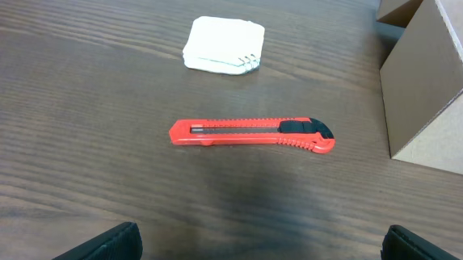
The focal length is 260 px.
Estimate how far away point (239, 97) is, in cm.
26.8
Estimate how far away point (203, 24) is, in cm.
29.8
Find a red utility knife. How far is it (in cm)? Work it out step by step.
Pixel: (302, 132)
Edge pixels: (172, 127), (333, 136)
Span in pixels = sqrt((333 - 172)^2 + (136 - 127)^2) = 161 px
Physical span ≈ 14.4 cm
Depth = focal length * physical span / span in pixels = 260 * 14.4 / 161 = 23.3 cm
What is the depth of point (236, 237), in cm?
19.1
